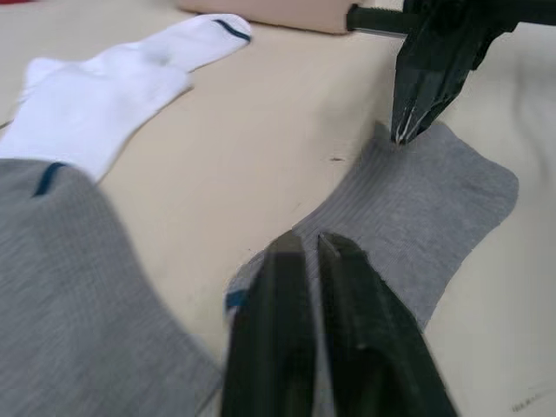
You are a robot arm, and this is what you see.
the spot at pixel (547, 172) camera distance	20.6 cm.
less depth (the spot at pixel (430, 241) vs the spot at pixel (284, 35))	The spot at pixel (430, 241).
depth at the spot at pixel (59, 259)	16.8 cm.
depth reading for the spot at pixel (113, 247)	17.8 cm.
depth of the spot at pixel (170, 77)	28.3 cm.
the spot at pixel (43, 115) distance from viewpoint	25.8 cm.
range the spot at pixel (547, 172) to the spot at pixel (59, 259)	28.0 cm.
